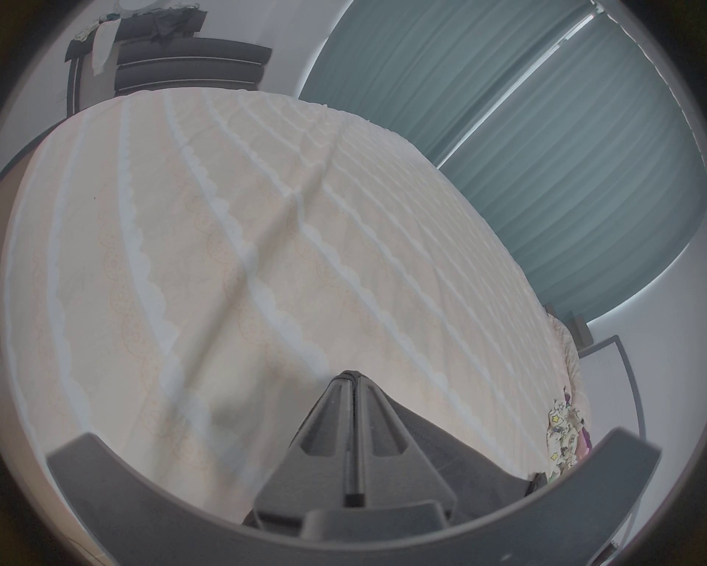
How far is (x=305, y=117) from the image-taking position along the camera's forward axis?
36.2 cm

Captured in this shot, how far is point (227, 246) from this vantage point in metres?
0.131

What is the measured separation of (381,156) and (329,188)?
1.110ft

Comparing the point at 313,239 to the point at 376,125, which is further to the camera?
the point at 376,125

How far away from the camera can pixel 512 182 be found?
3.241ft

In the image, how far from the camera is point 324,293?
15.9 cm

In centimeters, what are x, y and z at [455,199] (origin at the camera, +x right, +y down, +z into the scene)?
(44.8, -36.6, 73.2)

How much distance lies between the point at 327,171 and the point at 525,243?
5.159 ft

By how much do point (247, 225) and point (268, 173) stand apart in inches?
3.68

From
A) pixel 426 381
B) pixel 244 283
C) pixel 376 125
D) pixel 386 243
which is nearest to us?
pixel 244 283

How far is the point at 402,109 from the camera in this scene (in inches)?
45.10

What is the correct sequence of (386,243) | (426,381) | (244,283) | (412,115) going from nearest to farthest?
(244,283), (426,381), (386,243), (412,115)

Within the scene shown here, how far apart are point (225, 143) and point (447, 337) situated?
38.5 centimetres

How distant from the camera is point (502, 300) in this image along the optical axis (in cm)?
41.9

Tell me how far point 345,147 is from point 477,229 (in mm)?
598

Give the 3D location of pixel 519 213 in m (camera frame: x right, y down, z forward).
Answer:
(1.190, -0.500, 1.046)

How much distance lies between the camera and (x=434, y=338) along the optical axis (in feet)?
0.672

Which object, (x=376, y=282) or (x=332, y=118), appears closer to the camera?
(x=376, y=282)

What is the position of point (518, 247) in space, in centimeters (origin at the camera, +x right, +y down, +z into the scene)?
(125.1, -26.9, 114.7)

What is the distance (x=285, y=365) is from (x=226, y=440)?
2.30 inches

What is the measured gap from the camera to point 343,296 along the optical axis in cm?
16.8

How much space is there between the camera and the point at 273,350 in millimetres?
116
